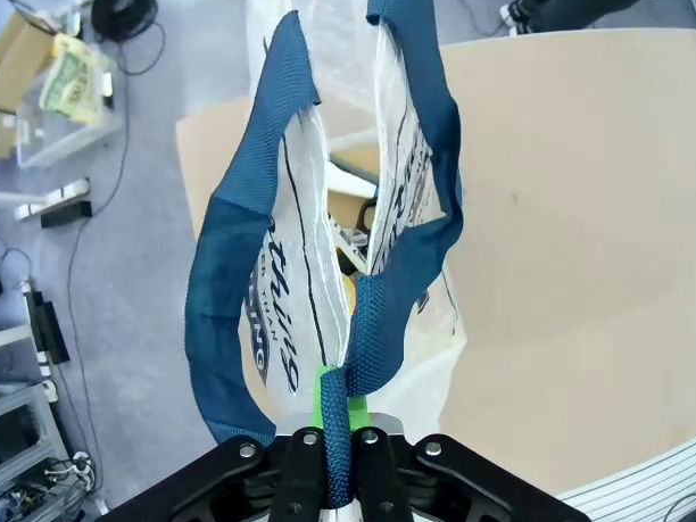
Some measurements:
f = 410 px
How far does the point at (552, 395) lie from the point of view of this shot? Round it. Use a full sentence.
=> Along the camera's viewing axis, the point at (552, 395) is 44cm out.
As seen in the photo, which lies farther from the camera: the point at (87, 307) or the point at (499, 382)? Use a full sentence.
=> In this photo, of the point at (87, 307) and the point at (499, 382), the more distant one is the point at (87, 307).
the depth at the point at (141, 162)? Round it. Use a full sentence.
=> The distance from the camera to the point at (141, 162) is 133cm.
What depth would a depth sensor at the camera report for the point at (500, 408)? Round it. Use a full sentence.
=> The point at (500, 408) appears at a camera distance of 45cm.
So how far away from us is the point at (671, 448) in this picture? Round it. Use a full sentence.
=> The camera is separated from the point at (671, 448) by 42cm.
Is the point at (521, 229) more distant from the camera than 20cm? Reply YES or NO.
=> YES
Between the point at (87, 307) and the point at (671, 448), how far is it? Round it. Use a full sentence.
=> The distance of the point at (671, 448) from the point at (87, 307) is about 180cm.
How far is the point at (499, 382) to the point at (500, 408)? Round it. Use a full sentence.
=> The direct distance between the point at (499, 382) and the point at (500, 408) works out to 4cm.
